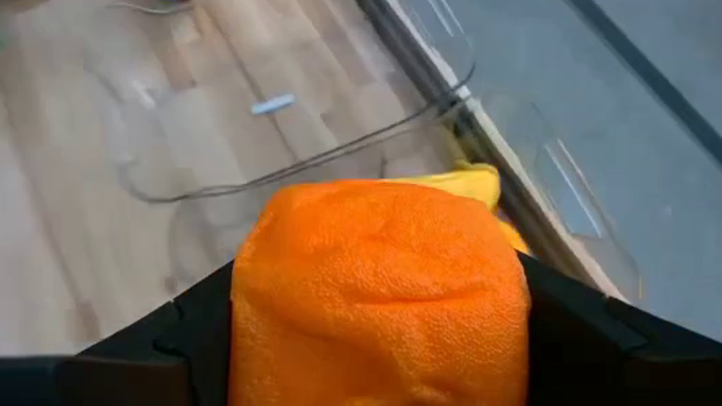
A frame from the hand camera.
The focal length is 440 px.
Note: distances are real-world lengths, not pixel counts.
- Can you measure the spot at pixel <459, 210> to the spot at pixel <508, 384>? Answer in a sentence.
- That's roughly 3.2 centimeters.
- Can you measure the spot at pixel <360, 303> to the spot at pixel <373, 154>? Answer in a sentence.
- That's roughly 34.1 centimeters.
- Can you measure the spot at pixel <668, 112> to the spot at pixel <474, 170>? Answer in a sentence.
- That's roughly 128.1 centimeters.
- Of the spot at pixel <459, 210> and the spot at pixel <668, 112>, which sits deeper in the scene? Answer in a sentence.
- The spot at pixel <668, 112>, it's more distant.
- how far away is the spot at pixel <202, 22> from the camera in this shot
Answer in a sentence.
- The depth is 44.9 centimeters.
- From where this photo was taken, how far away is the spot at pixel <508, 384>? Tell me briefly.
- Roughly 7.5 centimeters from the viewpoint.
